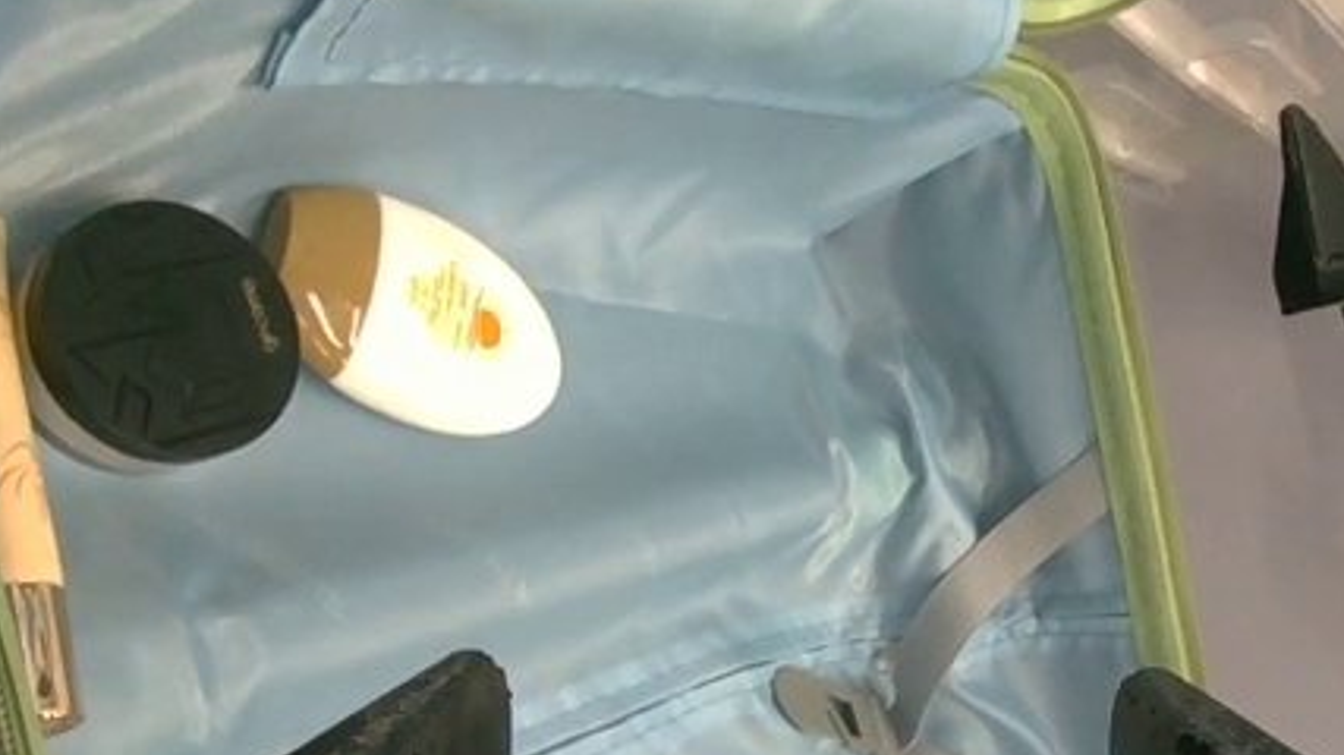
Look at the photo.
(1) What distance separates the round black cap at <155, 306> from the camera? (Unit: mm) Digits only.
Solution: 320
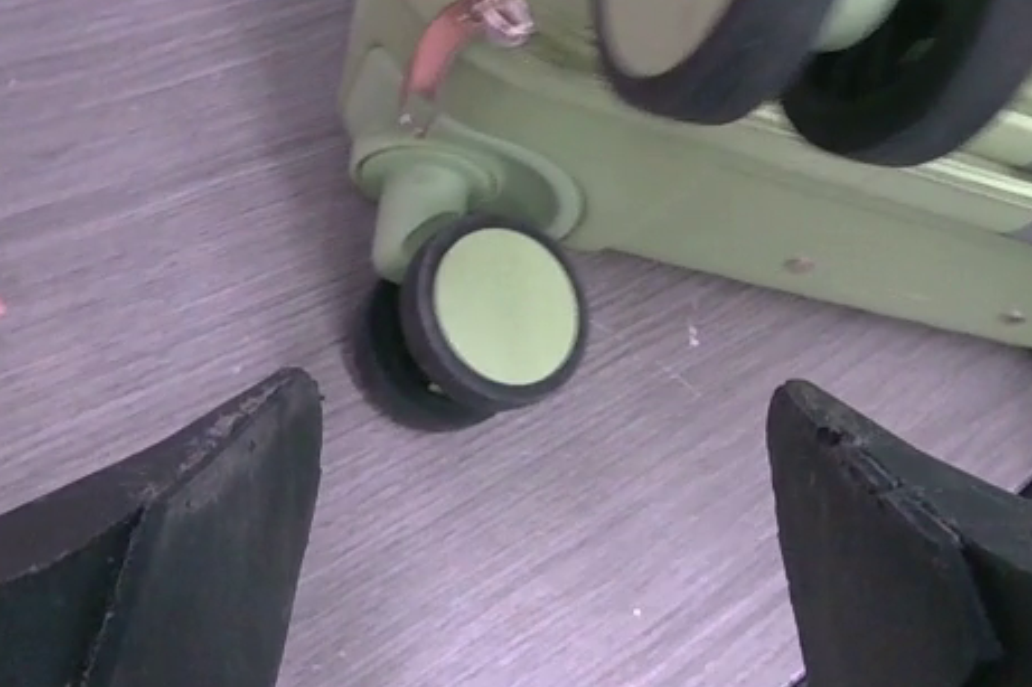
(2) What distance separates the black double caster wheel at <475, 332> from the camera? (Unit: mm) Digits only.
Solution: 259
